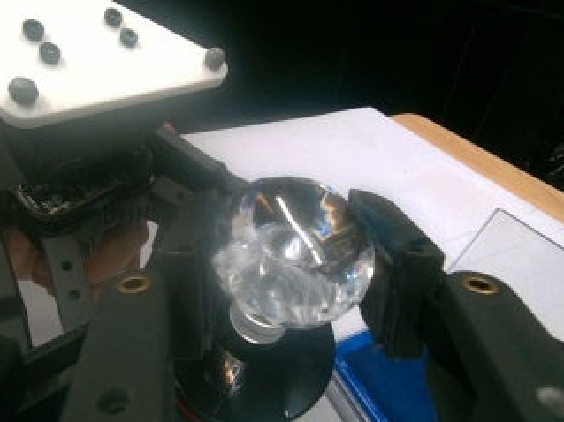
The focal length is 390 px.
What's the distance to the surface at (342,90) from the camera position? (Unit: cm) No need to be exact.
about 127 centimetres
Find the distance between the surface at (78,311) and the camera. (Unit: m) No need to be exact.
about 0.11 metres
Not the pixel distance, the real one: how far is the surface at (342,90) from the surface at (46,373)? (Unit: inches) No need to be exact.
about 51 inches
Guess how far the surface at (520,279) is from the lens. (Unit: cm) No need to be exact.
about 24 centimetres
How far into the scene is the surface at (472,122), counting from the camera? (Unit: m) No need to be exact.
about 1.43 metres
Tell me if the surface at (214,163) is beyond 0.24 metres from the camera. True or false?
false
